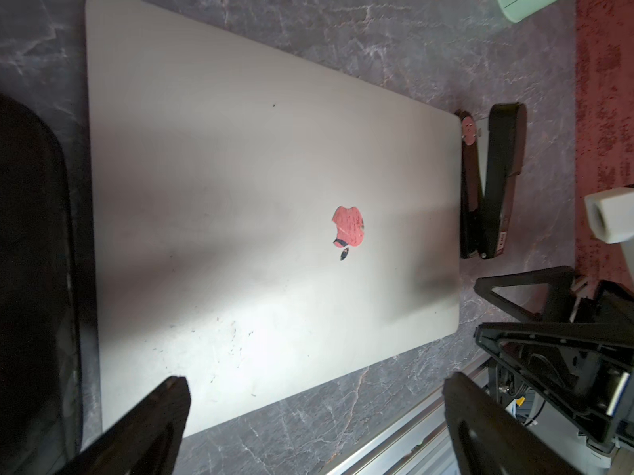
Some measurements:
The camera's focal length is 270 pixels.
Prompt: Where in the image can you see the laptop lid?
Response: x=267, y=206

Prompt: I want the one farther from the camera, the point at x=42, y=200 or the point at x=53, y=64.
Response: That would be the point at x=53, y=64.

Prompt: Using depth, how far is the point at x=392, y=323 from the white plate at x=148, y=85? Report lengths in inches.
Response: I can't see the white plate here.

